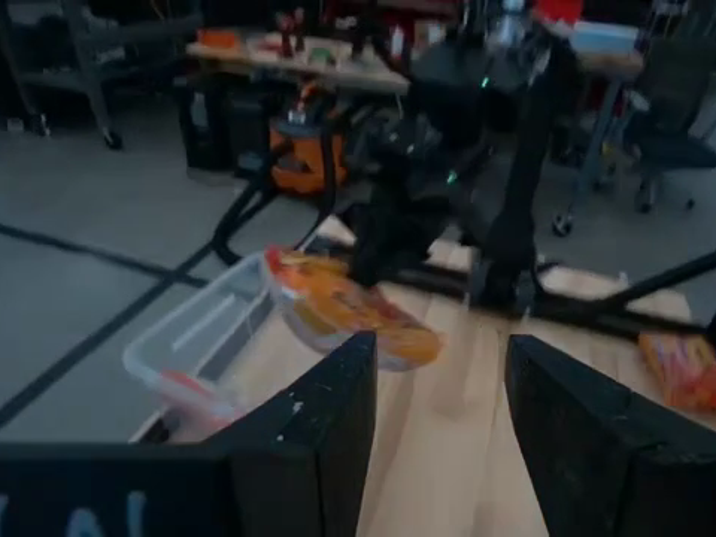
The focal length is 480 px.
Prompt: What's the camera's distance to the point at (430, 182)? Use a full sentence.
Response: The depth of the point at (430, 182) is 38.7 centimetres.

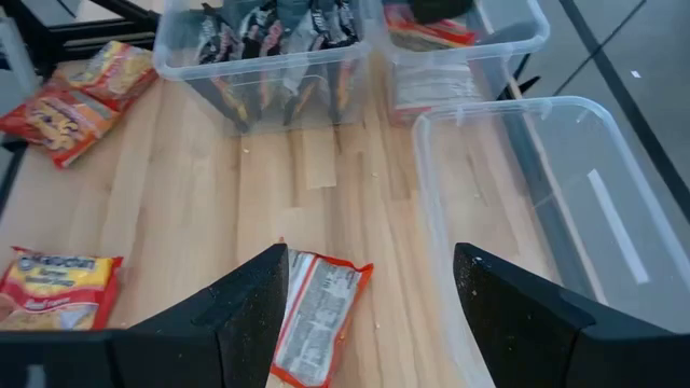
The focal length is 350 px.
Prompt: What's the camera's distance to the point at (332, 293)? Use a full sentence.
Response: The depth of the point at (332, 293) is 38.2 centimetres.

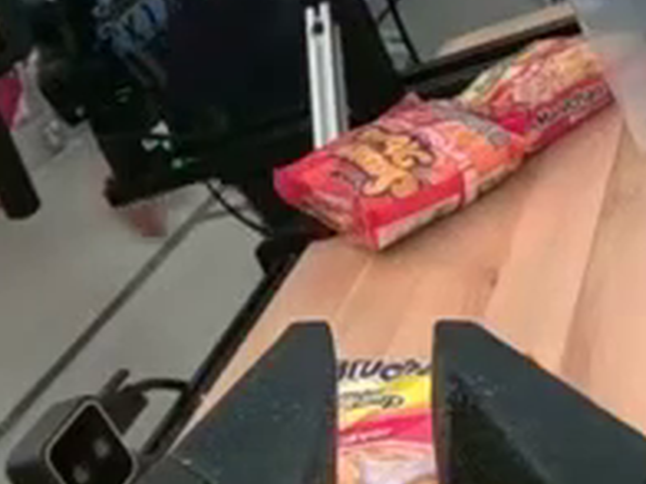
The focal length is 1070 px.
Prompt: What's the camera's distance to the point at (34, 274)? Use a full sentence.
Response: The depth of the point at (34, 274) is 401.1 centimetres.

